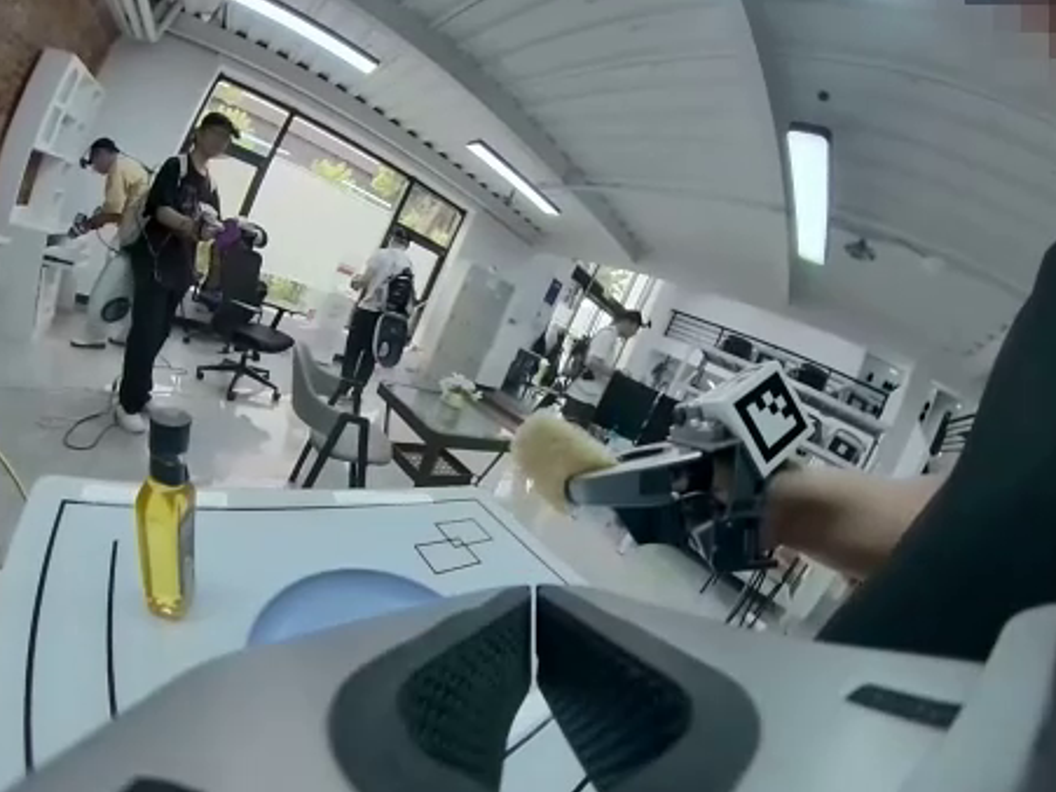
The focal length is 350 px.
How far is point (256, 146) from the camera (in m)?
2.58
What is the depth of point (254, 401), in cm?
218.6
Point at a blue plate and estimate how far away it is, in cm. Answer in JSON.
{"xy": [343, 596], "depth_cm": 36.0}
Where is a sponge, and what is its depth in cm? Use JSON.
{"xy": [551, 451], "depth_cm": 27.8}
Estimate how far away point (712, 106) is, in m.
1.54
